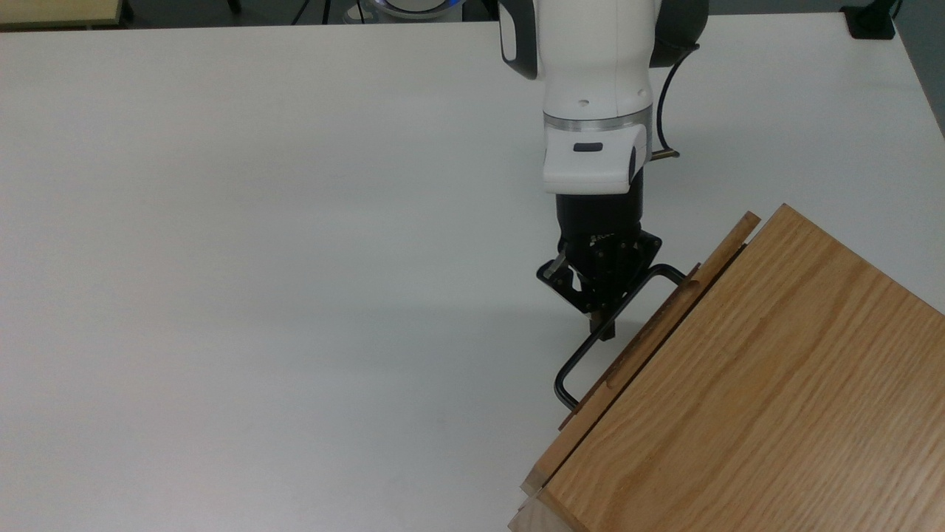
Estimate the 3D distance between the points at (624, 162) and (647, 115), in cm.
6.3
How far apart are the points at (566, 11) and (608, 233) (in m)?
0.18
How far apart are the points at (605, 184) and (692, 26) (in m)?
0.19
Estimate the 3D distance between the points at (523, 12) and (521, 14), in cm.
0.2
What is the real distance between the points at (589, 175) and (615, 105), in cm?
6.3
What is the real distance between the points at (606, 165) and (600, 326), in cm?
20.4
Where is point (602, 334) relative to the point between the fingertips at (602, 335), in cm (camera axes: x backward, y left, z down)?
1.2, 0.3, -0.2
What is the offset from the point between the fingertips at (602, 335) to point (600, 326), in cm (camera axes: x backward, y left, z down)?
1.6, 0.5, -1.0
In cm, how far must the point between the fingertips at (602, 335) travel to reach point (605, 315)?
3.2
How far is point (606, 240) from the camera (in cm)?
58.5
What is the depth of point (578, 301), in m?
0.59
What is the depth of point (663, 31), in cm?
56.1
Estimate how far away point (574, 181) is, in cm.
48.2
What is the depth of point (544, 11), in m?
0.49
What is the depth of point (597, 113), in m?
0.50
